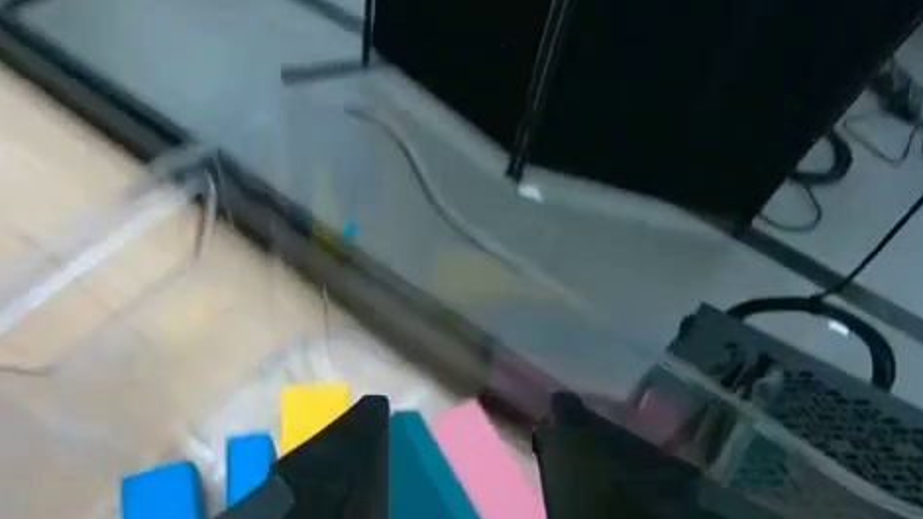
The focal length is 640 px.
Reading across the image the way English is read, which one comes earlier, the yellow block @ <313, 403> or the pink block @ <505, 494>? The yellow block
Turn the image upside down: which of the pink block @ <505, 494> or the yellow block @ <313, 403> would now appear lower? The yellow block
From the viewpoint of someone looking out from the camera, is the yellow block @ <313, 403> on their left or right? Left
